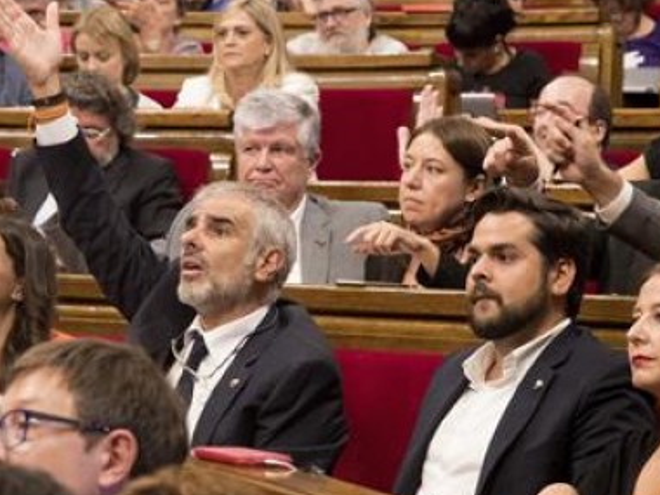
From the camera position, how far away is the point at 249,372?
426 cm

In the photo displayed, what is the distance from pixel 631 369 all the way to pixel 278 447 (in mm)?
375

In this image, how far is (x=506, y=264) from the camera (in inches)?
164

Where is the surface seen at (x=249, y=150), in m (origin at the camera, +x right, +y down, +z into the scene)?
(-0.09, -0.11, 5.28)

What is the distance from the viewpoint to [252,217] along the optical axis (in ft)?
14.5

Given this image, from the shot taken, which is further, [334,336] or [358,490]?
[334,336]

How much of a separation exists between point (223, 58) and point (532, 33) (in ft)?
4.47

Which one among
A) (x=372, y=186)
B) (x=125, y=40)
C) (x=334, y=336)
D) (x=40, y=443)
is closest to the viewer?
(x=40, y=443)

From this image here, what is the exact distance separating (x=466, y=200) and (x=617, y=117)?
1.51m

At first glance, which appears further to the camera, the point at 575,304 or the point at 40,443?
the point at 575,304

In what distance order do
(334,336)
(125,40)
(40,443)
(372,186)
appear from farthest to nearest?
(125,40), (372,186), (334,336), (40,443)

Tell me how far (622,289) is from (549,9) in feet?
13.2

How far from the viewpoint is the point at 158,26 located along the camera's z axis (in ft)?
27.5

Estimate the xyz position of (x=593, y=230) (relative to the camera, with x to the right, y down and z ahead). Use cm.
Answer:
(24, -2, 441)

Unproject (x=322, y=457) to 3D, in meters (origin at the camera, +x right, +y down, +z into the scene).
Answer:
(-0.01, 0.18, 4.18)

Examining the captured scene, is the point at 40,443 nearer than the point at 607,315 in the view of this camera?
Yes

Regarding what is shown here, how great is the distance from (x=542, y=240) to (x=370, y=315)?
0.36 m

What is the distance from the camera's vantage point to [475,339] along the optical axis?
4.38 meters

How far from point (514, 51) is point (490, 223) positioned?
3449mm

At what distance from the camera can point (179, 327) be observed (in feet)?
15.0

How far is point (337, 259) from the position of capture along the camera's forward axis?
528 cm

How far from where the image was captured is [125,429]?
2.95m

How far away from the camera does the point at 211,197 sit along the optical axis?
4483mm
